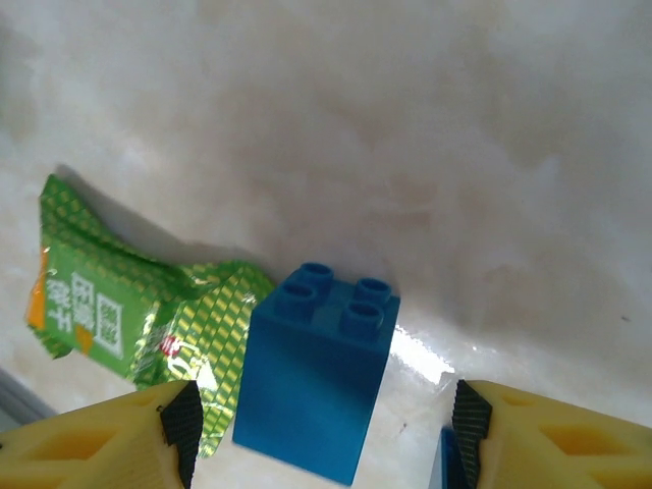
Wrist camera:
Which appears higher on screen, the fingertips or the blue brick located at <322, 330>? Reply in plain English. In the picture, the blue brick located at <322, 330> appears higher than the fingertips.
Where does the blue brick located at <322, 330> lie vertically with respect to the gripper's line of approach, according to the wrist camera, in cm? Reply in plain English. 1.9 centimetres up.
